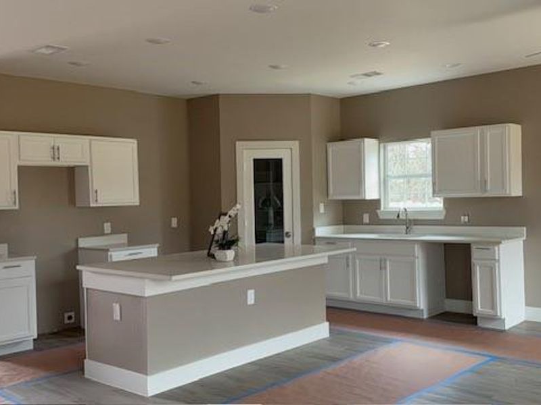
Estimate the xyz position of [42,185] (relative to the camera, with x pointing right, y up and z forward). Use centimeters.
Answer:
(-242, 18, 647)

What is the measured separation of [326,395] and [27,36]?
3.60 meters

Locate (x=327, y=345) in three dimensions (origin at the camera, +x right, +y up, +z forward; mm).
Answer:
(531, -1333, 5487)

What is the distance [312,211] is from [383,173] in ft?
3.45

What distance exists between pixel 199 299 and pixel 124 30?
7.15ft

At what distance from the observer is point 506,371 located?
177 inches

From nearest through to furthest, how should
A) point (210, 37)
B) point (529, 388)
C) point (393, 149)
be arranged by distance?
1. point (529, 388)
2. point (210, 37)
3. point (393, 149)

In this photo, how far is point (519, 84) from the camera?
6284 mm

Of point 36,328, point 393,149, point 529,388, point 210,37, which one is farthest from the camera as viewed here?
point 393,149

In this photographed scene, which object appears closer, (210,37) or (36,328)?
(210,37)

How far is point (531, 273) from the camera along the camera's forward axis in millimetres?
6197

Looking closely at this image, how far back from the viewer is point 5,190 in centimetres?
587

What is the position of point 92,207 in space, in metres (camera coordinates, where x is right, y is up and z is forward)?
(-2.01, -0.06, 6.84)

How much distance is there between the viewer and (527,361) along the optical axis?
15.5ft

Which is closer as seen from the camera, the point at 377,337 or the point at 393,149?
the point at 377,337

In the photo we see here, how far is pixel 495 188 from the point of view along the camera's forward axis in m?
6.19

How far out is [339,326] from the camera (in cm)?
629

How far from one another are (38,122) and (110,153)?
79 centimetres

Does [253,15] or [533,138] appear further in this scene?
[533,138]

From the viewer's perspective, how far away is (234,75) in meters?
6.48

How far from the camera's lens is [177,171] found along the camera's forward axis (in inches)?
310

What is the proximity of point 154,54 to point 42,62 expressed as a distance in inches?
44.2

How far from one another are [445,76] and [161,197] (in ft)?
12.4
